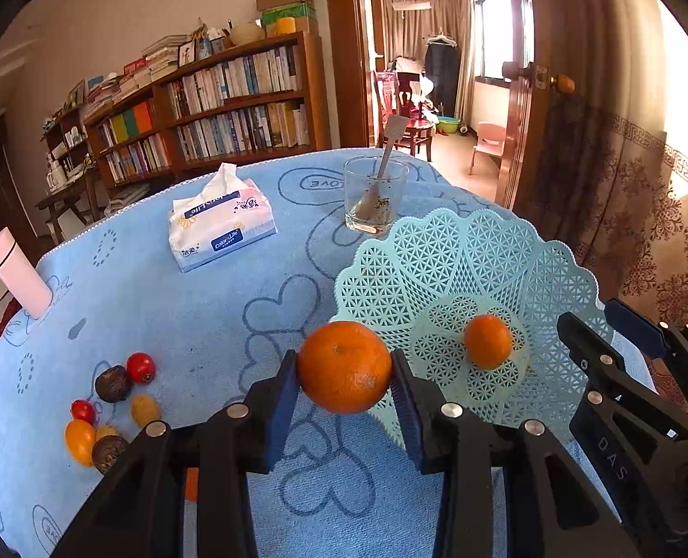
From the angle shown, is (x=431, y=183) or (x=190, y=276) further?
(x=431, y=183)

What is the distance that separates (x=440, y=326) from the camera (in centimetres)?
22.2

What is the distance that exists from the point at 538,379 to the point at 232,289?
28.7 centimetres

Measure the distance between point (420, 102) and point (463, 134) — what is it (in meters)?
1.369

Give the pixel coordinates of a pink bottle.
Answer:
[19, 273]

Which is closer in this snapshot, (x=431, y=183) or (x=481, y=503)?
(x=481, y=503)

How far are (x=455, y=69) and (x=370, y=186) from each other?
14.977 feet

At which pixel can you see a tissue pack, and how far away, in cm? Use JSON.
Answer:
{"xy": [221, 225], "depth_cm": 29.0}

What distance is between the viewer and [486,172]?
7.944 ft

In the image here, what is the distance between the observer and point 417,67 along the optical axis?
3504mm

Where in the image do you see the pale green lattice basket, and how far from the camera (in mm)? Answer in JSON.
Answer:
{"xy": [439, 257], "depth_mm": 246}

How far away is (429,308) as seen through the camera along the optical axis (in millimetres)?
235

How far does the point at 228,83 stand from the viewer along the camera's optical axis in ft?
3.196

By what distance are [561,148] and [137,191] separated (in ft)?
7.352

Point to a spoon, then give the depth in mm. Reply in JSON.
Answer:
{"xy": [376, 195], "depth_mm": 288}

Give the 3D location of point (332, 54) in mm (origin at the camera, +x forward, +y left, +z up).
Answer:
(972, 50, 1007)

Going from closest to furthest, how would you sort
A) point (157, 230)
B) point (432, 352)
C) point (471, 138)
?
point (432, 352), point (157, 230), point (471, 138)

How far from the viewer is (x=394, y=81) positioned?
227.9 cm

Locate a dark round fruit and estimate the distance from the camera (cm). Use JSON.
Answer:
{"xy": [113, 384], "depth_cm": 17.1}

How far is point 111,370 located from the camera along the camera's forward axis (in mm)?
182

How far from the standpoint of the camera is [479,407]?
170 mm

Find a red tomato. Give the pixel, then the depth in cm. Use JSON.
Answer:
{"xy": [140, 368], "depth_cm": 18.8}

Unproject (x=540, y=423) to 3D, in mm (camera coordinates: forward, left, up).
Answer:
(60, -58, -42)
